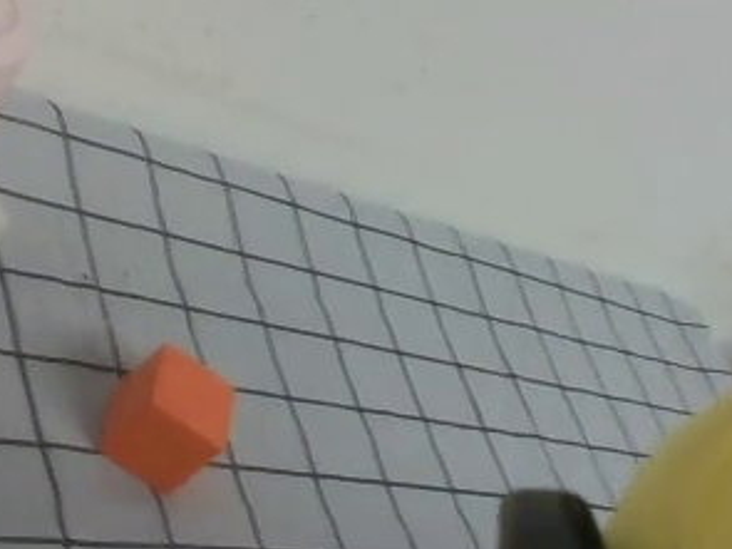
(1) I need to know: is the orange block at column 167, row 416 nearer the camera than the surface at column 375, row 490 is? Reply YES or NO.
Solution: YES
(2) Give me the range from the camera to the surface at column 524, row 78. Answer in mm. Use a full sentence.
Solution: The estimated depth of the surface at column 524, row 78 from the camera is 770 millimeters.
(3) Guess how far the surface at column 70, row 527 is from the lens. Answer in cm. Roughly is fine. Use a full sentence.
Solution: The range from the camera to the surface at column 70, row 527 is 55 centimeters.
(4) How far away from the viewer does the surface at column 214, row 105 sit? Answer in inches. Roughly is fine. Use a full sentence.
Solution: The estimated depth of the surface at column 214, row 105 from the camera is 28 inches.
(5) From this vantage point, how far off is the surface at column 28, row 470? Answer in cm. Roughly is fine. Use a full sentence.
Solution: In camera coordinates, the surface at column 28, row 470 has a depth of 55 centimeters.
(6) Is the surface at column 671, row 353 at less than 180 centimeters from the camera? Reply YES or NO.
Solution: YES
